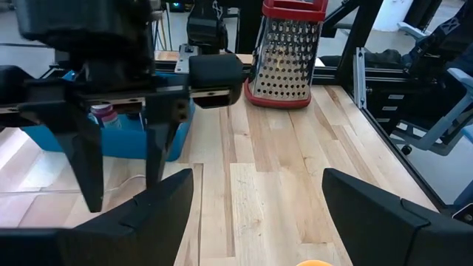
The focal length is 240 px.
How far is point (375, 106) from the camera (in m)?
0.680
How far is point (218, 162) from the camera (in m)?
0.405
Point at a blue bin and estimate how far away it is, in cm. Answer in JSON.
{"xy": [122, 137], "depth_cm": 35.6}
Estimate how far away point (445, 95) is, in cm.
98.6
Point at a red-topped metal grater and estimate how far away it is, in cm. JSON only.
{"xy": [284, 55], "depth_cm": 47.1}
